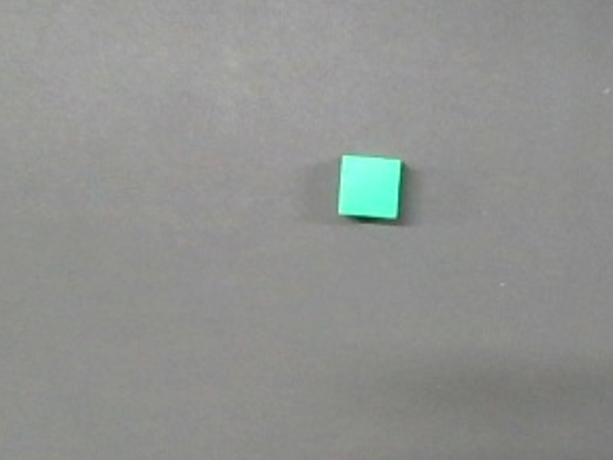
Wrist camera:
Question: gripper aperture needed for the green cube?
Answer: Probably around 3.8 centimetres.

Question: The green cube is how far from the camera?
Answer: 49.8 centimetres from the camera.

